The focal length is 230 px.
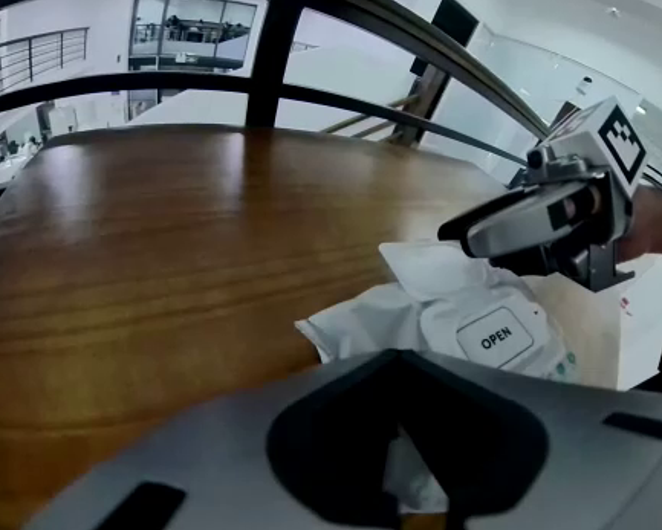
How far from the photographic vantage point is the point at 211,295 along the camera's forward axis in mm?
151

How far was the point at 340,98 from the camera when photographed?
44.0 centimetres

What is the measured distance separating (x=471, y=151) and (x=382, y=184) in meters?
3.927

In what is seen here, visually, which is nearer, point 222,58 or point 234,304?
point 234,304

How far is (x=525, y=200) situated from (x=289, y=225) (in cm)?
19.8

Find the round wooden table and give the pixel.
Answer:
(171,249)

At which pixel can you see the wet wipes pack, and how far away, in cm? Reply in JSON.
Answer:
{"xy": [364, 327], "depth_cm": 12.2}

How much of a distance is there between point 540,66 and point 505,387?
171.50 inches

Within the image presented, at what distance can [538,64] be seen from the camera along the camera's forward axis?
1.695 metres

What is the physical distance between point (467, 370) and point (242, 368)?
11.5 centimetres

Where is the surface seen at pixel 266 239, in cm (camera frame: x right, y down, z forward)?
(-5.4, -2.1, 19.4)

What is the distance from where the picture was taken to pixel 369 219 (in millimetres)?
247

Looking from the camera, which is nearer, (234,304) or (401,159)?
(234,304)

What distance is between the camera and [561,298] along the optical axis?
224 mm

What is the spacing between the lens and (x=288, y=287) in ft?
0.552

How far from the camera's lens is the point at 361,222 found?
9.42 inches

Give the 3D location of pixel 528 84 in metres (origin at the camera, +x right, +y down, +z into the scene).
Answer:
(2.727, -2.657, 1.941)

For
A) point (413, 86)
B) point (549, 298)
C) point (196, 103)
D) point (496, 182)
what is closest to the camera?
point (549, 298)

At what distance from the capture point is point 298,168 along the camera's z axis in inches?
11.23
